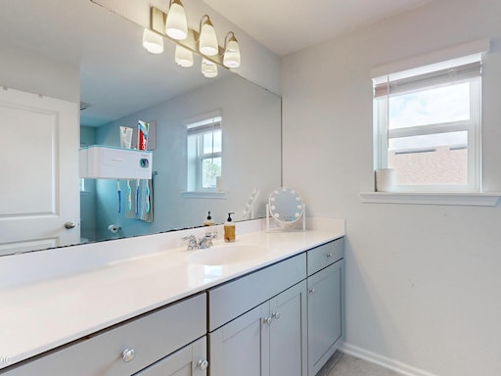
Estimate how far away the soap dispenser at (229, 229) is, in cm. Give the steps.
Endpoints: (229, 212), (229, 242)
True span ≈ 18.5 cm
Span in the image = 242 - 212 = 30 px
Focal length ≈ 270 px
Depth = focal length × true span / span in the image = 270 × 18.5 / 30 = 166.5 cm
